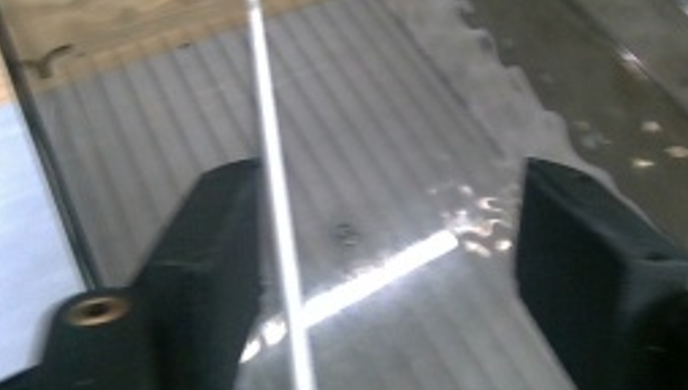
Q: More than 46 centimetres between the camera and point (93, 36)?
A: No
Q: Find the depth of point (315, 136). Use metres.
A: 0.226 metres
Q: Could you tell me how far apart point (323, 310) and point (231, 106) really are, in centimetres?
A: 8.9 centimetres
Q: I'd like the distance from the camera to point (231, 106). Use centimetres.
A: 22.9 centimetres
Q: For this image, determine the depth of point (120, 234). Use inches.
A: 7.8 inches
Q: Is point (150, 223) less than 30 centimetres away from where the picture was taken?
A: Yes
